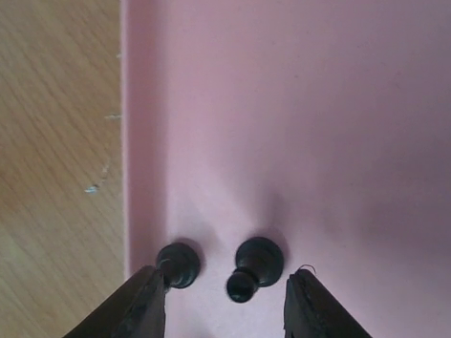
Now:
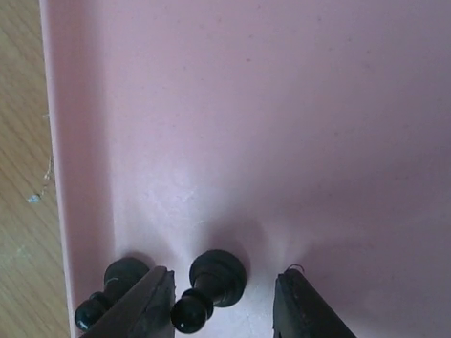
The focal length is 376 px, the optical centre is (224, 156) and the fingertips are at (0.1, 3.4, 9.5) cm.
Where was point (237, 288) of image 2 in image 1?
[276, 270]
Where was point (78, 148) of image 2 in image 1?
[142, 145]
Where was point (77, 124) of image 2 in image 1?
[142, 125]
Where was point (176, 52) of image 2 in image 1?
[234, 67]
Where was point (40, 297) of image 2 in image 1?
[91, 278]
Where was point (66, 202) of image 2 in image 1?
[130, 191]
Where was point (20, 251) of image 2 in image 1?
[75, 236]
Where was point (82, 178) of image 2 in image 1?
[143, 171]
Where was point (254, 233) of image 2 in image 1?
[293, 223]
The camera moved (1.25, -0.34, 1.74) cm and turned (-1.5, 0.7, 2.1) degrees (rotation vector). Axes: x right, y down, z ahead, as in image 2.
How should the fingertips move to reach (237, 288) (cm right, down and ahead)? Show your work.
Match in image 1: (276, 270)
Lens distortion: small
Without the rotation = (276, 270) rotated by (1.5, -0.7, -2.1) degrees = (275, 257)
Parallax in x = 275 - 237 = 38 px
Pixels from centre = 275 - 224 = 51 px
Depth = (focal length * move right - pixels from centre * move ahead) / parallax = (376 * 1.25 - 51 * 1.74) / 38 = (470 - 88.74) / 38 = 381.26 / 38 = 10.0 cm
Right of the camera = (x - centre x) * depth / focal length = (237 - 224) * 10.0 / 376 = 0.3 cm
Down from the camera = (y - centre y) * depth / focal length = (288 - 156) * 10.0 / 376 = 3.5 cm
From the fingertips = (right, down, depth) - fingertips = (0.3, 3.5, 10.0) - (0.1, 3.4, 9.5) = (0.2, 0.1, 0.5) cm
Between the fingers? yes
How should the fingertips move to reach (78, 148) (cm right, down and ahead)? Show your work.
Match in image 1: (142, 145)
Lens distortion: small
Without the rotation = (142, 145) rotated by (1.5, -0.7, -2.1) degrees = (137, 138)
Parallax in x = 137 - 78 = 59 px
Pixels from centre = 137 - 224 = -87 px
Depth = (focal length * move right - pixels from centre * move ahead) / parallax = (376 * 1.25 - (-87) * 1.74) / 59 = (470 - (-151.38)) / 59 = 621.38 / 59 = 10.5 cm
Right of the camera = (x - centre x) * depth / focal length = (78 - 224) * 10.5 / 376 = -4.1 cm
Down from the camera = (y - centre y) * depth / focal length = (148 - 156) * 10.5 / 376 = -0.2 cm
From the fingertips = (right, down, depth) - fingertips = (-4.1, -0.2, 10.5) - (0.1, 3.4, 9.5) = (-4.2, -3.6, 1.0) cm
Between the fingers? no
